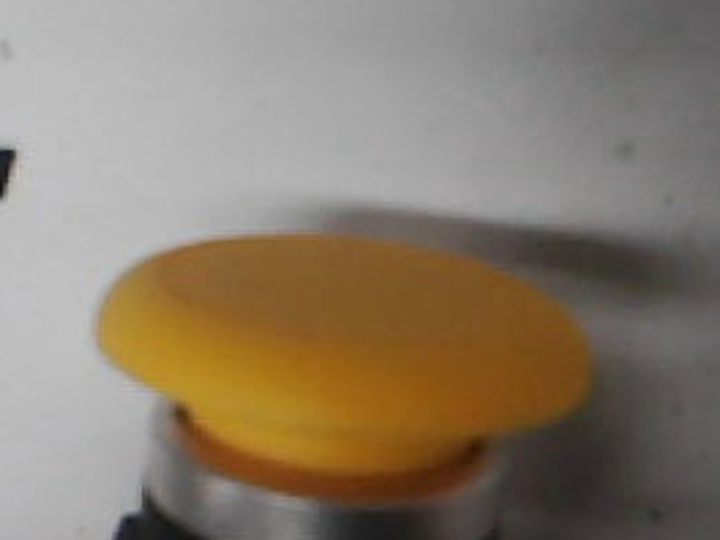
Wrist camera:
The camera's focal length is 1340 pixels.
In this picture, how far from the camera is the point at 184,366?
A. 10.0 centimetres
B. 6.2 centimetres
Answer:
A. 10.0 centimetres
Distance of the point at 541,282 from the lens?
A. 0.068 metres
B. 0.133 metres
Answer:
B. 0.133 metres
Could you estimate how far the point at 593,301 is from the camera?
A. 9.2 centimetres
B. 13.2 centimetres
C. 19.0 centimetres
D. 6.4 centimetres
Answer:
B. 13.2 centimetres
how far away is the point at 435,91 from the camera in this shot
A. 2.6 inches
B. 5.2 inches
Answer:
B. 5.2 inches
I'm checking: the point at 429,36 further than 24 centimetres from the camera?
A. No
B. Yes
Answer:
A. No
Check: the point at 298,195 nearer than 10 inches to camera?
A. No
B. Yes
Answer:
B. Yes
